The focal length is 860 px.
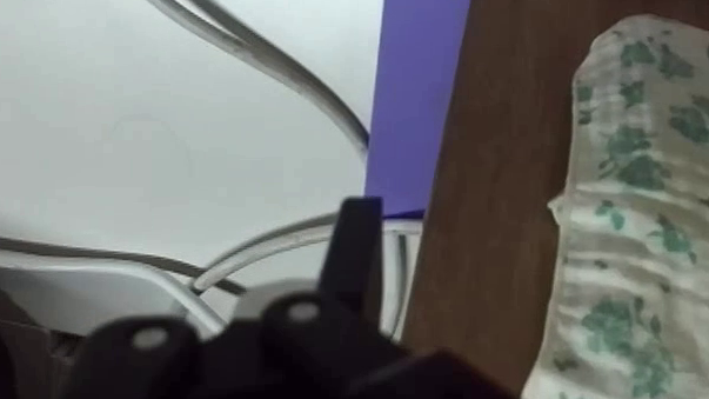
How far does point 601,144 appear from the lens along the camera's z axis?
0.237 meters

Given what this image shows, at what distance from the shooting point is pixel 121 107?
46.4 cm

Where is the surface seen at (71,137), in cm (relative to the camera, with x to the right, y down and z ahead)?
(-14.9, -3.4, 47.8)

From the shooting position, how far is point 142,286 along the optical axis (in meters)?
0.517

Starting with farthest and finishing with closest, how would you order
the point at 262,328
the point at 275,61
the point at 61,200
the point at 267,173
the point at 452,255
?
the point at 61,200
the point at 267,173
the point at 275,61
the point at 452,255
the point at 262,328

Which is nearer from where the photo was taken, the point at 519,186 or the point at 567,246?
the point at 567,246

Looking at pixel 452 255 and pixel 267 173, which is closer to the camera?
pixel 452 255

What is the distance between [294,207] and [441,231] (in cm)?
23.3

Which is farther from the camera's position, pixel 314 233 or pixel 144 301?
pixel 144 301

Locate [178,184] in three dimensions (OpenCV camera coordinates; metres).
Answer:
(-0.094, -0.009, 0.482)

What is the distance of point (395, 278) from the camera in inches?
18.79

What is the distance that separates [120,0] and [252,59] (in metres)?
0.072

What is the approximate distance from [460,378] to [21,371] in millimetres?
518

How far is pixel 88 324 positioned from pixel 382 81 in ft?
0.789

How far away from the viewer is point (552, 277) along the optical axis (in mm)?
244

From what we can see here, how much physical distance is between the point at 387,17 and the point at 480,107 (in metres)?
0.146

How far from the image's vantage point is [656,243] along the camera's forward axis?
212 millimetres

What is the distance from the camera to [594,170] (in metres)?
0.230

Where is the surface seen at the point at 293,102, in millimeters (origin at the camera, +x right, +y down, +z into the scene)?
(-31, -50, 446)

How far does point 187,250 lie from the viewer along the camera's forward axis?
50.3cm

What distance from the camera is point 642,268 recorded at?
0.210 m

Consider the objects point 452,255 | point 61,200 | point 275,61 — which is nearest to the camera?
point 452,255

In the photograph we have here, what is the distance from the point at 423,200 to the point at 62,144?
7.70 inches
